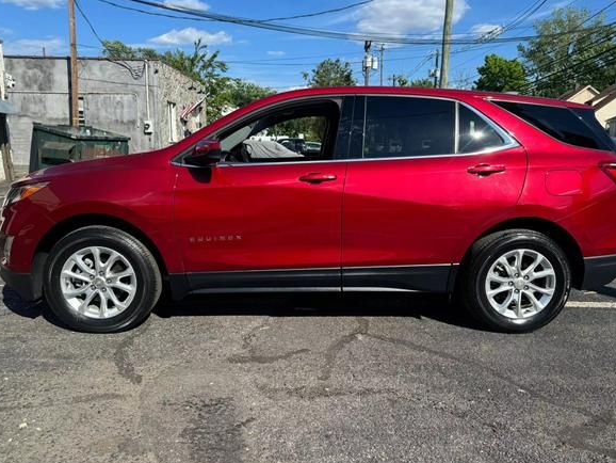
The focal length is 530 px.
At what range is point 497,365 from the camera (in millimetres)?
3566

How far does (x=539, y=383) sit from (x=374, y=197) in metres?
1.62

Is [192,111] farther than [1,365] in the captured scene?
Yes

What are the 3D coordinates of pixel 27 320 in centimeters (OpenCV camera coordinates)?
(-229, 72, 432)

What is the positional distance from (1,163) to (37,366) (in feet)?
46.5

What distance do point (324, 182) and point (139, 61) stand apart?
18664 millimetres

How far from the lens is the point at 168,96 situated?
74.1 ft

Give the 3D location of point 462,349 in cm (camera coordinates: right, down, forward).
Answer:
(111, 85, 382)

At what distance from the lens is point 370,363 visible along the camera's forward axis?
3.58m

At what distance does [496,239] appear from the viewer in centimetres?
394

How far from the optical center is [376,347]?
385 centimetres

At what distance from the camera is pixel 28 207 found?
3910 millimetres

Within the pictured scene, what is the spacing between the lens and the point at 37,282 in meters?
4.01

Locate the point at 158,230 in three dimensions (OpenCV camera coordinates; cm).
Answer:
(-110, 0, 386)

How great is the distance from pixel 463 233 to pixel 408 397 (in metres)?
1.36

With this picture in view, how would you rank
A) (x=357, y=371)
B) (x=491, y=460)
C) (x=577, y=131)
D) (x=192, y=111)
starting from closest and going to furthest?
(x=491, y=460), (x=357, y=371), (x=577, y=131), (x=192, y=111)

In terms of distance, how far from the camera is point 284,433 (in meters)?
2.76

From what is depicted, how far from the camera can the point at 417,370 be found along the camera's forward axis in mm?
3488

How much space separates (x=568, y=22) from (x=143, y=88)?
52522mm

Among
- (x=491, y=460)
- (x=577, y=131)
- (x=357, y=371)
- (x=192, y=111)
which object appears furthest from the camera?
(x=192, y=111)

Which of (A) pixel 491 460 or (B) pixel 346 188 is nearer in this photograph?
(A) pixel 491 460

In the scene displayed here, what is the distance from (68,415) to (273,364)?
4.15 ft

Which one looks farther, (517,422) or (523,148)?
(523,148)
